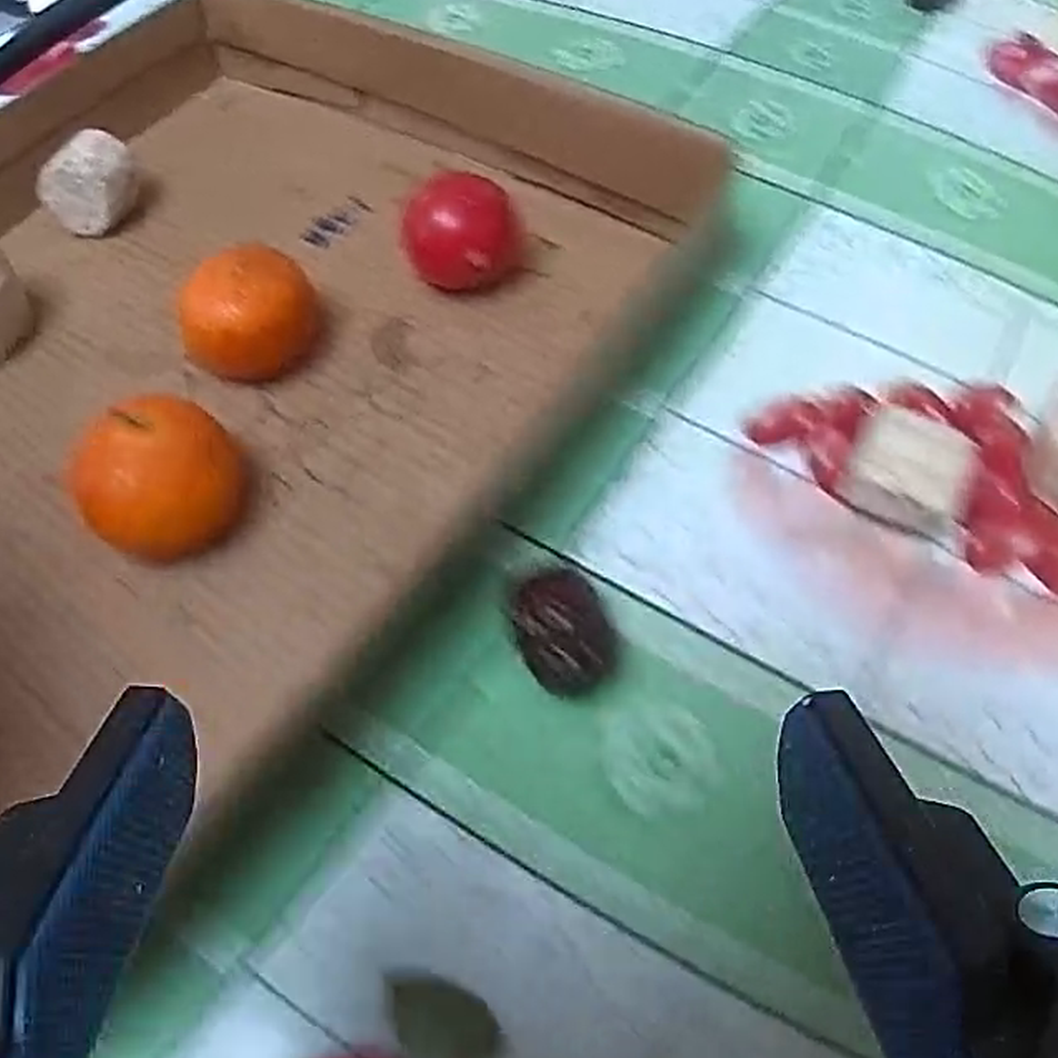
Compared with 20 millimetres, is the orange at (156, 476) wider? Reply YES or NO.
YES
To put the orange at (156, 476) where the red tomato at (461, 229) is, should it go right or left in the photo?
right
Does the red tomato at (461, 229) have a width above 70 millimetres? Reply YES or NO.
NO
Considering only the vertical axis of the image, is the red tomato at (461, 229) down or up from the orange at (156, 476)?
up
